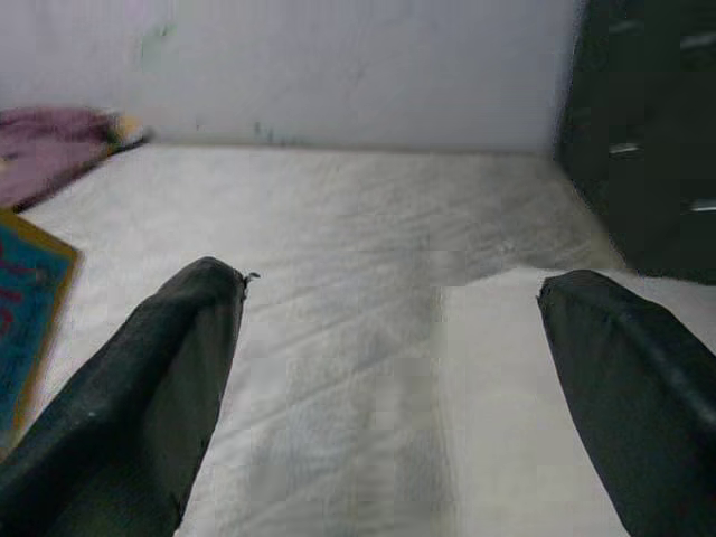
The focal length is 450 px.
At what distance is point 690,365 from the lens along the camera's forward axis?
0.208 ft

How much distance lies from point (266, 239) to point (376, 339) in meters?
0.348

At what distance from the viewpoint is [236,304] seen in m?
0.095

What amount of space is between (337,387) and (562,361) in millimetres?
497

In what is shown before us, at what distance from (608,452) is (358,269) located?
0.716 m

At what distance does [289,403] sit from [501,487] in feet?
0.928

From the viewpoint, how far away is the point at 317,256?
828 mm

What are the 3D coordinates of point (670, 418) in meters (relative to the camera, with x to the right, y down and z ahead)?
(0.042, 0.021, 0.062)

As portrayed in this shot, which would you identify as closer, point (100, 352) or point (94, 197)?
point (100, 352)

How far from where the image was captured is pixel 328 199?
1.029 metres

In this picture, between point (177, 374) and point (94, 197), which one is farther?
point (94, 197)

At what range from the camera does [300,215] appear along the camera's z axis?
96.7 centimetres

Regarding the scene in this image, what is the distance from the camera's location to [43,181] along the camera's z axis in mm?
1089

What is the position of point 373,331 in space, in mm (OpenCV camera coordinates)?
(20, 98, 656)

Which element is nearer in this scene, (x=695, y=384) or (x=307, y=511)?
(x=695, y=384)

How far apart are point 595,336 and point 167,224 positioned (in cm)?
97.4

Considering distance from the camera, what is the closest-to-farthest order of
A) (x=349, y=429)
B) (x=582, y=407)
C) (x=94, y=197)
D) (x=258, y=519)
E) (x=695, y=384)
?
(x=695, y=384) → (x=582, y=407) → (x=258, y=519) → (x=349, y=429) → (x=94, y=197)

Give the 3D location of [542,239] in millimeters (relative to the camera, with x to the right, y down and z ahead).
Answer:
(346, -45, 862)

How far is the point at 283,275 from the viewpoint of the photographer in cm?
77.7

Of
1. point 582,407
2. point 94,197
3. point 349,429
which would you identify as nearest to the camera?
point 582,407

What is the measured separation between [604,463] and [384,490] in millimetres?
425

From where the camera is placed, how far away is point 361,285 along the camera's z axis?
0.749m

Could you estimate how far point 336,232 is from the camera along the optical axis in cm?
90.3
